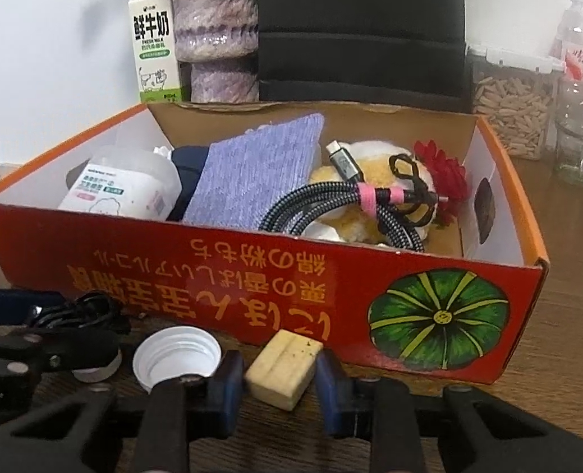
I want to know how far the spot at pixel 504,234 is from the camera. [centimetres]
19.3 cm
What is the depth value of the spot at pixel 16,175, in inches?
10.1 in
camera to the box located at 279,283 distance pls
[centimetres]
17.6 cm
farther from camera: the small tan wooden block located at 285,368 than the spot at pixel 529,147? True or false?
false
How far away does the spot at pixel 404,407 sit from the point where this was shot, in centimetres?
8.1 cm
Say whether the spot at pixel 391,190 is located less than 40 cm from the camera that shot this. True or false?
true
